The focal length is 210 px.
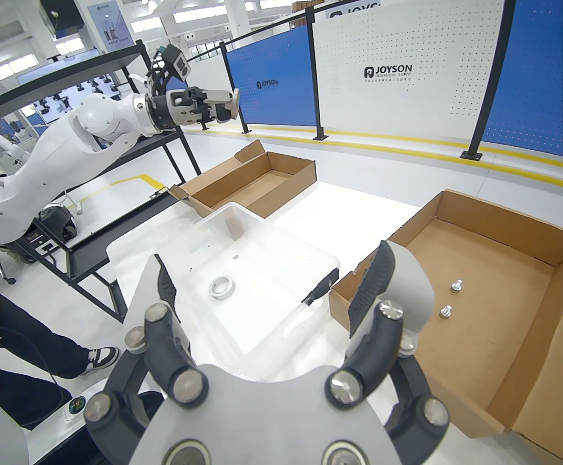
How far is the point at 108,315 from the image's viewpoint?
1297 millimetres

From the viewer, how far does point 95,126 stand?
1.195 ft

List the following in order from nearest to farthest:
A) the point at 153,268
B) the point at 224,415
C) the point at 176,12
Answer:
the point at 224,415, the point at 153,268, the point at 176,12

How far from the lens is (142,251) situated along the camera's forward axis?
581mm

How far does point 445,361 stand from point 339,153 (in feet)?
7.46

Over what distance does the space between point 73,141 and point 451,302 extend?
664 millimetres

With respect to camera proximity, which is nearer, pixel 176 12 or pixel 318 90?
pixel 318 90

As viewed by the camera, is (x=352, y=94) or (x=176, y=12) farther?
(x=176, y=12)

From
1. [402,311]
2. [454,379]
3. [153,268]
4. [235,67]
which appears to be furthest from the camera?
[235,67]

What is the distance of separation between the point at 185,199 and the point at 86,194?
3.44m

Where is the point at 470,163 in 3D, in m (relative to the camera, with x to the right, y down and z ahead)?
(1.555, -0.564, 1.542)

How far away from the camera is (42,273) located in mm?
1814

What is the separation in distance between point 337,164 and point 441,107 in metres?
0.93

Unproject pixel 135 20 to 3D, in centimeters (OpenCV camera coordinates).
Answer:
(-235.2, -372.1, 327.5)

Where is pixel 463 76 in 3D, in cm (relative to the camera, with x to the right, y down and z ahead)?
(132.8, -110.1, 129.6)

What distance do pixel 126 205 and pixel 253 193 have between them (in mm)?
2438

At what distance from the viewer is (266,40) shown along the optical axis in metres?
2.20

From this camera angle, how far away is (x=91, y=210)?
2.57 metres

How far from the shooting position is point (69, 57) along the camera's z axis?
307.4cm

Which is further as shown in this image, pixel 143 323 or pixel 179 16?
pixel 179 16

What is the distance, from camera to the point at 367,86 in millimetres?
1809

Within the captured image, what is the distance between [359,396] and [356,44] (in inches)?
94.07

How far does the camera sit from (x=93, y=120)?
363 mm
